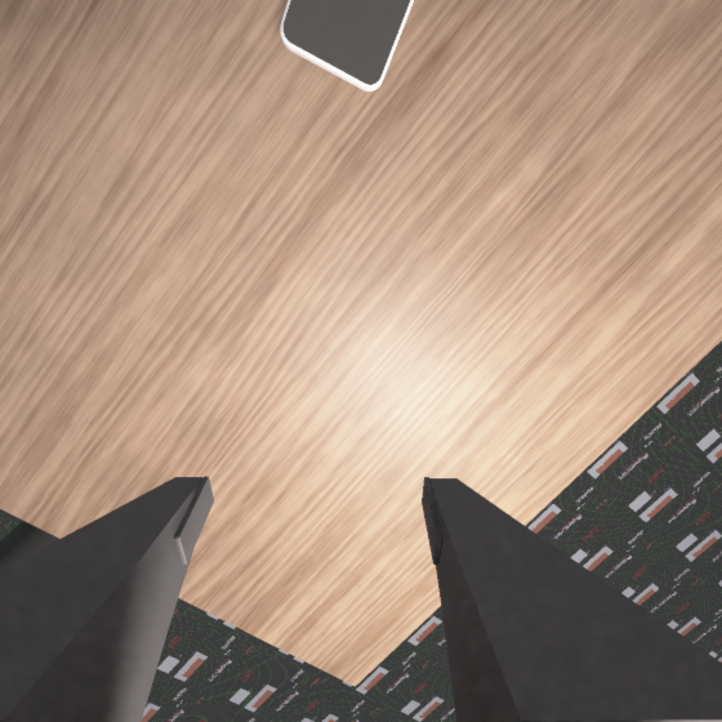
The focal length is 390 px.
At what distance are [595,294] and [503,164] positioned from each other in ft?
0.466

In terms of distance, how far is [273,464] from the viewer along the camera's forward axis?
0.368 meters

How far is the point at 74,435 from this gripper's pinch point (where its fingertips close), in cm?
35.0

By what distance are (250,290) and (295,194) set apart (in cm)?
8.4

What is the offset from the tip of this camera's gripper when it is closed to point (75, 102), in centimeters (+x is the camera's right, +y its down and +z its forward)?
(-18.9, -21.0, 18.1)

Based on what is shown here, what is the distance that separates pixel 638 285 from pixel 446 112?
0.746 ft

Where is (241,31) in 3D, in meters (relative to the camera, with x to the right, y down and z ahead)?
(-0.082, -0.227, 0.268)

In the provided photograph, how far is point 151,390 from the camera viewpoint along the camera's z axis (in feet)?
1.100

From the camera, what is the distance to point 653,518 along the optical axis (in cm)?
154.3

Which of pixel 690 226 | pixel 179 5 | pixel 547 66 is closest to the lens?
pixel 179 5

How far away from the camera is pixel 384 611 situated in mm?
434

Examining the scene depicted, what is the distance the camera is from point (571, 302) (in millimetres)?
348

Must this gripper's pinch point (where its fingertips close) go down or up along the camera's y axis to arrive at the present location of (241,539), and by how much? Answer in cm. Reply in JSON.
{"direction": "down", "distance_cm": 14.9}

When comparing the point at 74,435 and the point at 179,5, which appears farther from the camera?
the point at 74,435

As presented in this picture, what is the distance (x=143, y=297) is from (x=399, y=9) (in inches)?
11.02

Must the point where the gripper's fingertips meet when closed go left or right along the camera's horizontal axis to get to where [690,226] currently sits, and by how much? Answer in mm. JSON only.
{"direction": "right", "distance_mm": 296}

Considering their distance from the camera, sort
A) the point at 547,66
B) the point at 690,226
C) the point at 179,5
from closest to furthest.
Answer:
the point at 179,5 → the point at 547,66 → the point at 690,226

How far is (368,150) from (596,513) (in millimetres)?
1693

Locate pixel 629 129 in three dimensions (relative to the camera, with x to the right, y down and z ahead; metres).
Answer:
(0.214, -0.185, 0.310)

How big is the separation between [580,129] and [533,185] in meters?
0.053

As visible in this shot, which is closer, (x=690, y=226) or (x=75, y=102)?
(x=75, y=102)

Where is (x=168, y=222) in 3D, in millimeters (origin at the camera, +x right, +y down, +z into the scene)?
(-148, -107, 298)

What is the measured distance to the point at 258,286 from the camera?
1.045 ft

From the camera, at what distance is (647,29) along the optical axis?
29.0 centimetres

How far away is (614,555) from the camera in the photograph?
158.1 centimetres

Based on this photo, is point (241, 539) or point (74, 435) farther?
point (241, 539)

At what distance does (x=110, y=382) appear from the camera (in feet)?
1.083
